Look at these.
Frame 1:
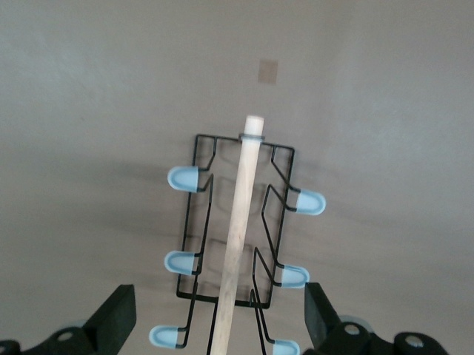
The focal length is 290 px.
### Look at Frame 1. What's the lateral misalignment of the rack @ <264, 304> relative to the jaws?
right by 4.6 centimeters

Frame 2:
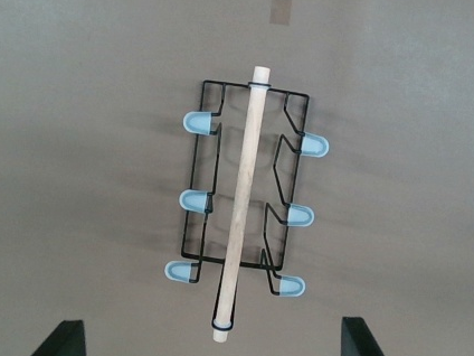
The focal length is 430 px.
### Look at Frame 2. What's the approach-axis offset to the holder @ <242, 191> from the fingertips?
~23.8 centimeters

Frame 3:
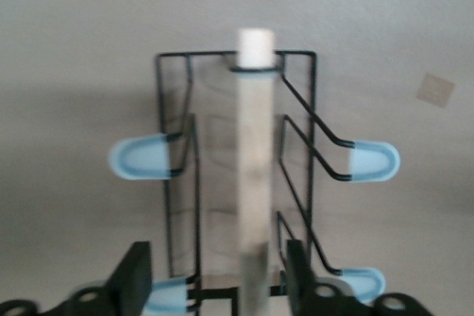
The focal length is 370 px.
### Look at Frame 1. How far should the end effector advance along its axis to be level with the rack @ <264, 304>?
~23.4 centimeters

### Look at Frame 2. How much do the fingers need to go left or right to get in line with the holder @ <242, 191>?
right by 0.9 centimeters

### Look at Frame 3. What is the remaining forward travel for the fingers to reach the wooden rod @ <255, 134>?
~1.2 centimeters

